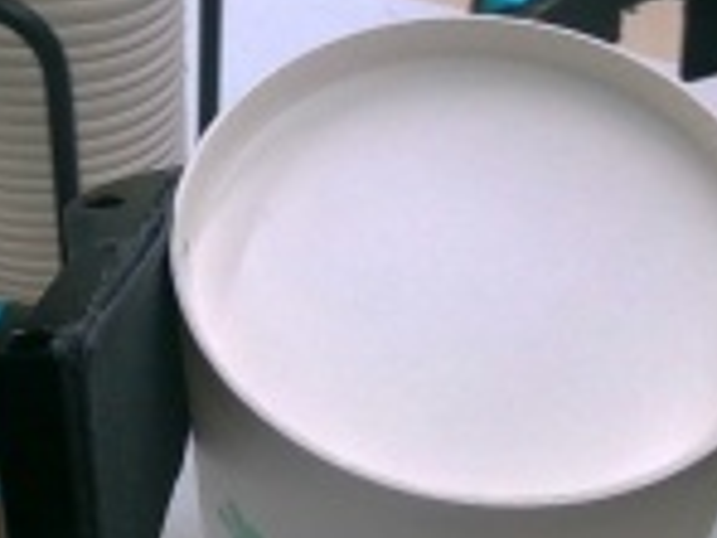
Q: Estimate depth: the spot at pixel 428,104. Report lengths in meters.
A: From the lens, the spot at pixel 428,104 is about 0.105 m away.
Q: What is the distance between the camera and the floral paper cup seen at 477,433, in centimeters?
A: The estimated depth of the floral paper cup seen at 477,433 from the camera is 8.3 cm.
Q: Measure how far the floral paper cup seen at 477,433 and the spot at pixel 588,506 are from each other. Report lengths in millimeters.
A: Taking depth into account, the floral paper cup seen at 477,433 and the spot at pixel 588,506 are 10 mm apart.
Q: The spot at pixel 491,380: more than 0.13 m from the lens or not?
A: nope
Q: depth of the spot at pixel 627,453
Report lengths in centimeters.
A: The distance from the camera to the spot at pixel 627,453 is 8.2 cm.
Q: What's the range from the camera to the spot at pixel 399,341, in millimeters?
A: In camera coordinates, the spot at pixel 399,341 has a depth of 88 mm.
